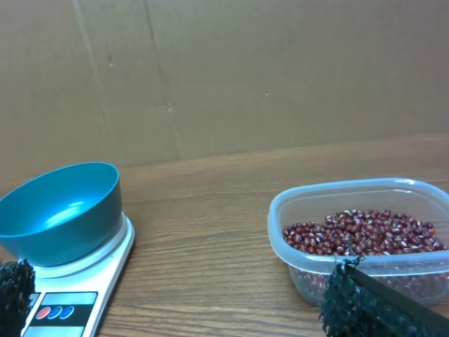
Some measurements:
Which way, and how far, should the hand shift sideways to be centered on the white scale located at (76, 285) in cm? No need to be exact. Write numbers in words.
left by twelve centimetres
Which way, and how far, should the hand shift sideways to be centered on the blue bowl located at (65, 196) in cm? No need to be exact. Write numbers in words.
left by eighteen centimetres
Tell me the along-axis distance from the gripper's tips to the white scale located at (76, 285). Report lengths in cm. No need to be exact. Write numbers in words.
eighteen centimetres
